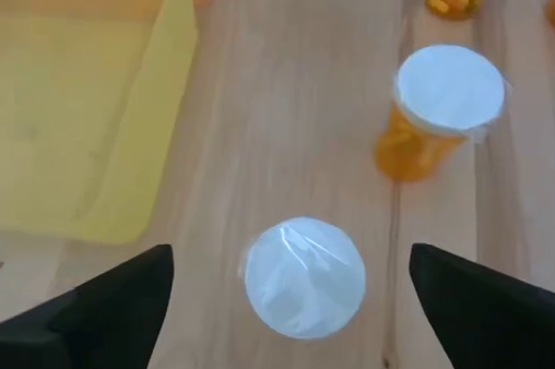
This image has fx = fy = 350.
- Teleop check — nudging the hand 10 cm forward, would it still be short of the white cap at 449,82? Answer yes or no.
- no
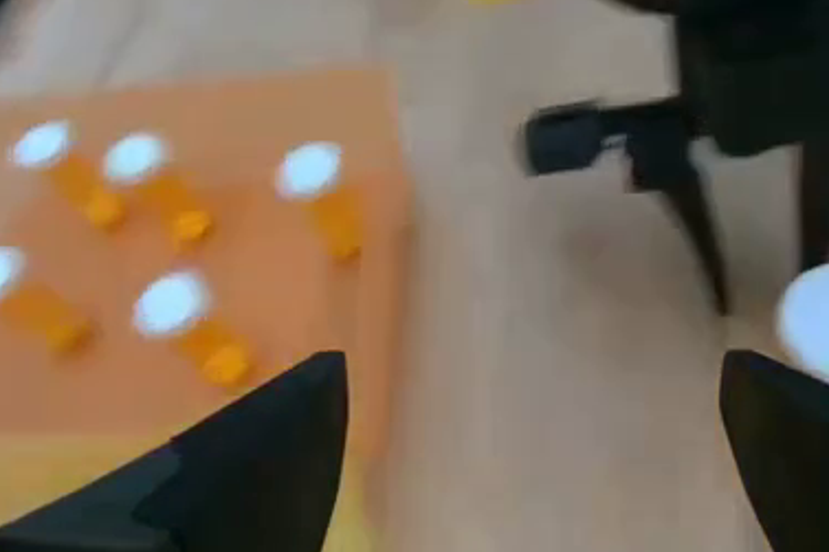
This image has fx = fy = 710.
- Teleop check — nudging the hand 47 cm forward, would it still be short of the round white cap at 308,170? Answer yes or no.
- no
